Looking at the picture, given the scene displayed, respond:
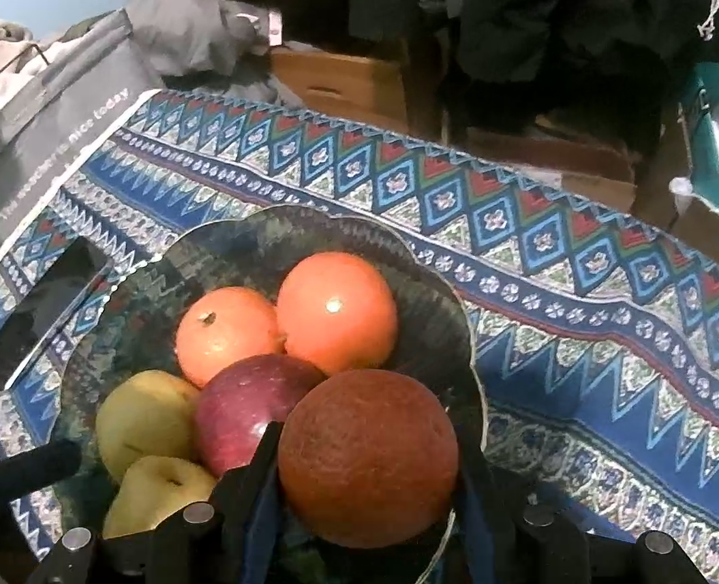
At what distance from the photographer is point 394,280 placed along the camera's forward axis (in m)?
0.212

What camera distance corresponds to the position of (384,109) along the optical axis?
0.751m

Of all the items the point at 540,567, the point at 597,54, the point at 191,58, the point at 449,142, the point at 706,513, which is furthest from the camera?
the point at 449,142

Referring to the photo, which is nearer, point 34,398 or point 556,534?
point 556,534

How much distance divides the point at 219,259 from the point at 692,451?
12.38 inches

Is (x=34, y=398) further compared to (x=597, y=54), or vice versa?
(x=597, y=54)

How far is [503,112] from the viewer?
0.677 metres

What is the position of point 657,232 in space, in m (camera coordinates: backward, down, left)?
(-0.212, -0.041, -0.184)

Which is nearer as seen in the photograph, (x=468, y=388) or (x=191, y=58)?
(x=468, y=388)

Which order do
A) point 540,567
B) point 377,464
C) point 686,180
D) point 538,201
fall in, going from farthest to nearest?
point 686,180
point 538,201
point 377,464
point 540,567

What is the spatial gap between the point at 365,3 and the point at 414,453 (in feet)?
1.907

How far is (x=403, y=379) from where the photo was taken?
0.099 meters

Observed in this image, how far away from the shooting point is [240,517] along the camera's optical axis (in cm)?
7.3

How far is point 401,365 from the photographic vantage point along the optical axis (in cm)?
21.6

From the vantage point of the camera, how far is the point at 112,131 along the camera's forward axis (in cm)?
42.2

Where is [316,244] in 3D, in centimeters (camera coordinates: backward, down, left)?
(-24.8, -2.8, 2.5)

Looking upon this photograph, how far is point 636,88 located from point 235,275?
1.744 feet

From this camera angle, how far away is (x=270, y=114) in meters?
0.352

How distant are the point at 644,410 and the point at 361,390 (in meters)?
0.156

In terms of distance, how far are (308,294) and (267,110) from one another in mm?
241

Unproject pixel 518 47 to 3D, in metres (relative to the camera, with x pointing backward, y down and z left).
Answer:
(-0.393, -0.281, -0.175)

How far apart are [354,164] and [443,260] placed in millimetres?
103

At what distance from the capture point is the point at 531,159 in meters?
0.598
